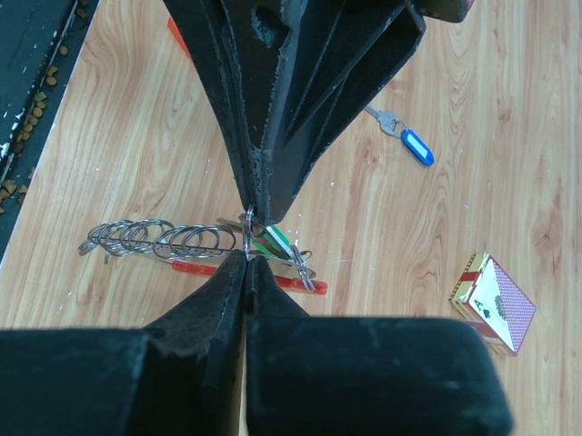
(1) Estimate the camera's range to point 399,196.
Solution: about 40.9 centimeters
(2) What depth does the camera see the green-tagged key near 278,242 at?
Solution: about 15.4 centimeters
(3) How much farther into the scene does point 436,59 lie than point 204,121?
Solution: about 14.0 centimeters
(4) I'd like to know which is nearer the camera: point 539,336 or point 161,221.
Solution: point 161,221
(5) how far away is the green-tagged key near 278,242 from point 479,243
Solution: about 36.8 centimeters
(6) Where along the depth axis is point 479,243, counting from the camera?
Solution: about 45.2 centimeters
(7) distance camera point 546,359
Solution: about 47.3 centimeters
